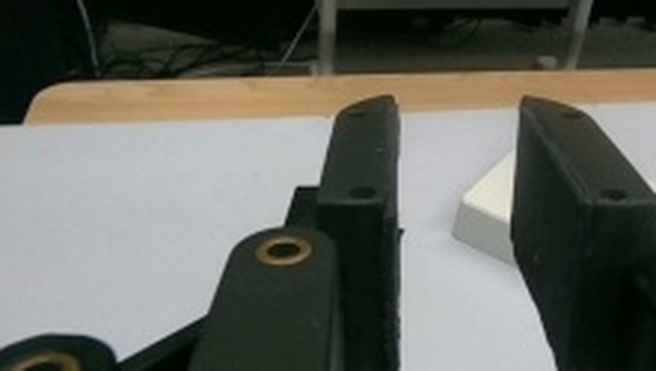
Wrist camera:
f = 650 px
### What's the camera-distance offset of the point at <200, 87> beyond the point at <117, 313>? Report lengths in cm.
22.1 cm

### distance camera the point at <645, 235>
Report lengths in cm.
7.7 cm

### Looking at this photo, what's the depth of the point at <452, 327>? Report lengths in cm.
28.6 cm

